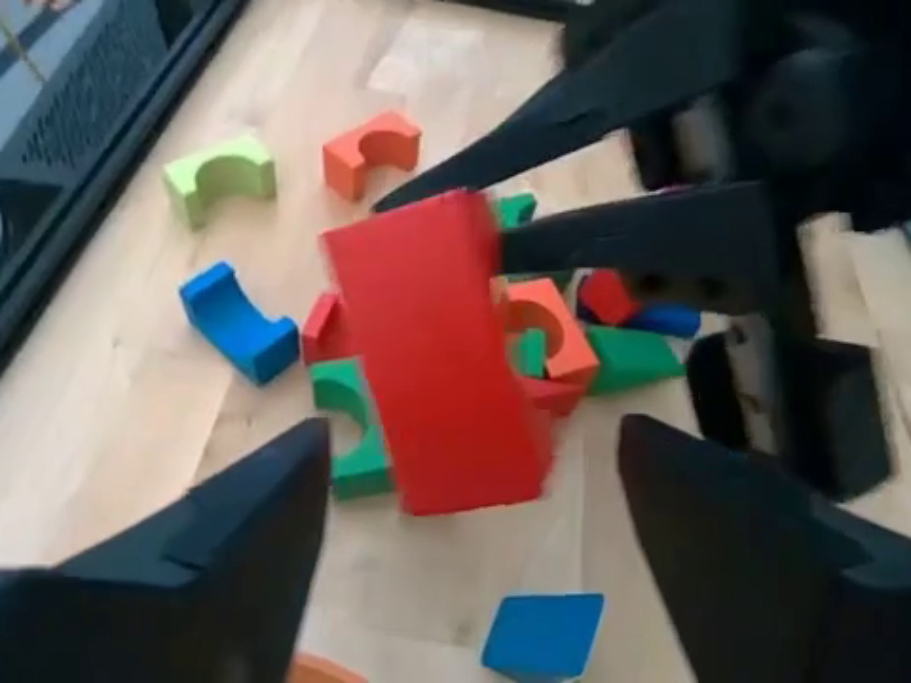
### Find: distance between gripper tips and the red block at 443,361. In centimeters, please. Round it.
2 centimeters

